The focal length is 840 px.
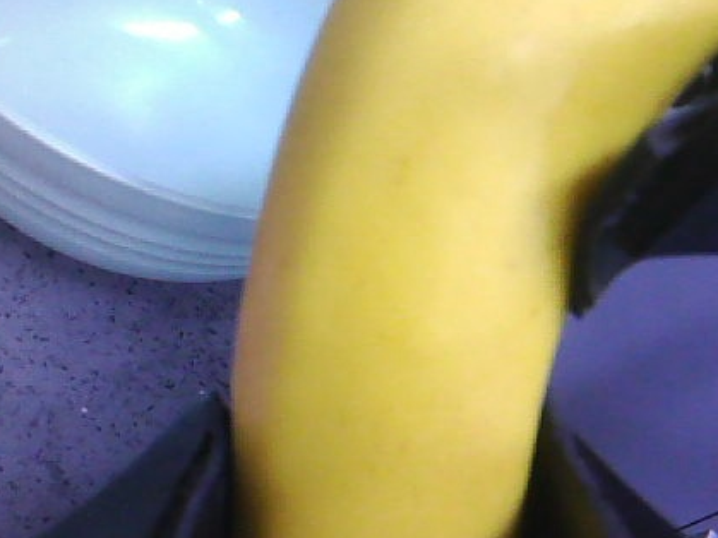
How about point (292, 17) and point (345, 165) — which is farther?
point (292, 17)

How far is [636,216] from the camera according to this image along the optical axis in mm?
84

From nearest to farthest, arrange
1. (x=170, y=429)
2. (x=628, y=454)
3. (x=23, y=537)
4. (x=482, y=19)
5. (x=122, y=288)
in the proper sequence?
(x=482, y=19), (x=170, y=429), (x=23, y=537), (x=122, y=288), (x=628, y=454)

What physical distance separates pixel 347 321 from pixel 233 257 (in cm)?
17.1

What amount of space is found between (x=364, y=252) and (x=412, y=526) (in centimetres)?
3.1

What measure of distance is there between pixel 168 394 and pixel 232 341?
0.113ft

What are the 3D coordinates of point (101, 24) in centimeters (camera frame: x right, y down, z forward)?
(-10.6, -10.1, 35.4)

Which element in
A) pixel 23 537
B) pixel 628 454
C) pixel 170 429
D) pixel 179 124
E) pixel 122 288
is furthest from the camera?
pixel 628 454

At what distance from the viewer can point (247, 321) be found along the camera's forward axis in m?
0.096

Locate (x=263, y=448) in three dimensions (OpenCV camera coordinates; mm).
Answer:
(-11, 20, 96)

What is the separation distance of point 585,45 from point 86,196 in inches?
6.68

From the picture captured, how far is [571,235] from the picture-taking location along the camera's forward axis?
0.295 ft

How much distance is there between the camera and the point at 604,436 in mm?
1227

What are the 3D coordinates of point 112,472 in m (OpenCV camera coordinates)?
(-0.078, 0.065, 0.271)

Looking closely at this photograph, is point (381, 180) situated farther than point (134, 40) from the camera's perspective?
No

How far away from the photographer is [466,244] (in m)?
0.085

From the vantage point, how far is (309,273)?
8.8cm

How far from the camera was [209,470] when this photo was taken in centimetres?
9.8

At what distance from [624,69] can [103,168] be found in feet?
0.521

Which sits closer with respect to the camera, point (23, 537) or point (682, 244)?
point (682, 244)

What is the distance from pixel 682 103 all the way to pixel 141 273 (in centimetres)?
20.5

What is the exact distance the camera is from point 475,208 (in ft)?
0.275

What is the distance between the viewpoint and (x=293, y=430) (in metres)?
0.092
